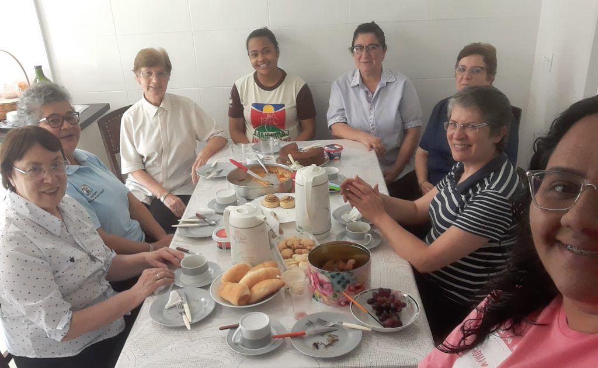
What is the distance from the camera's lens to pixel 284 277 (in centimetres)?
132

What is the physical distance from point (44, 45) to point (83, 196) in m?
1.92

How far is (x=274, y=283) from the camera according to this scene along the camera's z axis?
1.26 metres

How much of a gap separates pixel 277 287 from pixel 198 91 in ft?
7.66

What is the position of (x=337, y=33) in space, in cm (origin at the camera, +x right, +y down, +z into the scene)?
(26, -99, 310)

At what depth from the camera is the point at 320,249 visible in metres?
1.28

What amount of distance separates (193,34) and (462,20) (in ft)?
5.78

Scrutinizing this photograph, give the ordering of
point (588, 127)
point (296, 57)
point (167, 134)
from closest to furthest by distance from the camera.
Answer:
point (588, 127) < point (167, 134) < point (296, 57)

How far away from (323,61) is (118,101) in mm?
1478

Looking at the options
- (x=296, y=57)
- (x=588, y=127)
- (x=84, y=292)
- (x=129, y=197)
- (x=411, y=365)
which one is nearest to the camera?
(x=588, y=127)

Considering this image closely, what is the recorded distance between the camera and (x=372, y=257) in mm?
1469

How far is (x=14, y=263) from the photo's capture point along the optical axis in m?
1.25

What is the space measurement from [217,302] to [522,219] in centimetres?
77

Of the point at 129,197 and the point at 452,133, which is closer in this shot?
the point at 452,133

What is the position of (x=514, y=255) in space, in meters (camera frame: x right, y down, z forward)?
(0.43, 0.14, 0.94)

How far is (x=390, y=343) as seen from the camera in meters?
1.11

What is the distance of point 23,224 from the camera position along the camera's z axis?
133 cm

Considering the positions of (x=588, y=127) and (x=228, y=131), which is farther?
(x=228, y=131)

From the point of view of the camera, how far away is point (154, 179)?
2648 mm

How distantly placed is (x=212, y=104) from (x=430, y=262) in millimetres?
2315

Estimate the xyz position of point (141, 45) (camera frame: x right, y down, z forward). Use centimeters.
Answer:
(-106, -94, 318)

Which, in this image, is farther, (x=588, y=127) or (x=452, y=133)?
(x=452, y=133)

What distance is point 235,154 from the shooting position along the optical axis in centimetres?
249
